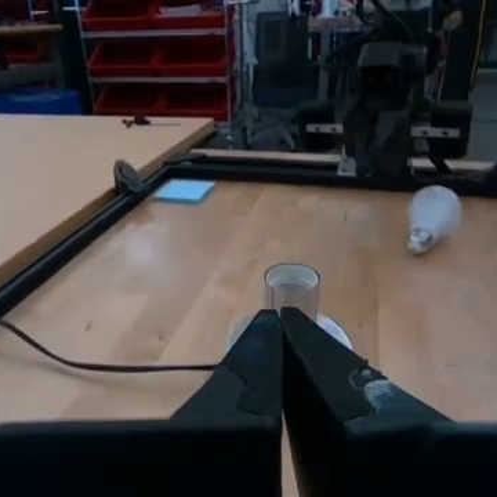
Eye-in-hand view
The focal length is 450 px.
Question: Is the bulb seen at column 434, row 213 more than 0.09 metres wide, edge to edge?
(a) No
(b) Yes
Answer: (a)

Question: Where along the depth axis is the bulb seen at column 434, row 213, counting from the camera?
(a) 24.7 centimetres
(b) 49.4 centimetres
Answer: (b)

